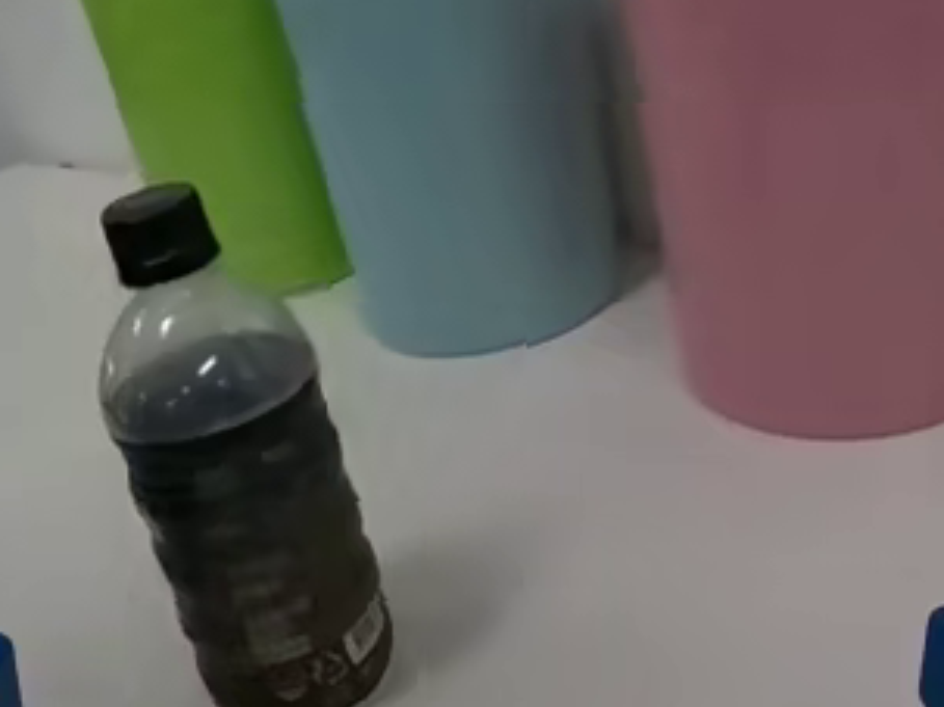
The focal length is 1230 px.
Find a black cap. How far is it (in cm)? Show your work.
Location: (147, 235)
Opposite edges: (113, 248), (204, 218)
Span in the image = √((204 − 113)² + (248 − 218)²) = 96 px
Physical span ≈ 2.8 cm
Distance = focal length × physical span / span in the image = 1230 × 2.8 / 96 = 35.9 cm
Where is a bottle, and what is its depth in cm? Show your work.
Location: (225, 431)
Opposite edges: (132, 490), (330, 424)
Span in the image = √((330 − 132)² + (490 − 424)²) = 209 px
Physical span ≈ 6.4 cm
Distance = focal length × physical span / span in the image = 1230 × 6.4 / 209 = 37.7 cm
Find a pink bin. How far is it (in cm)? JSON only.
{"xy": [833, 85], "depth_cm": 44.7}
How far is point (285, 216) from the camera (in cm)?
75.2
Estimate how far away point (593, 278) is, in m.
0.658
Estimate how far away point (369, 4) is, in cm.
57.1
